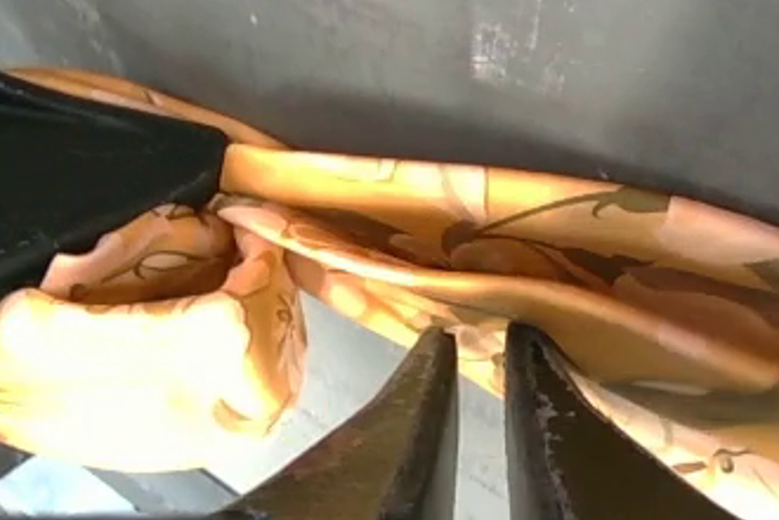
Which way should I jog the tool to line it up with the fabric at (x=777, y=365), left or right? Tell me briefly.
Easy: right.
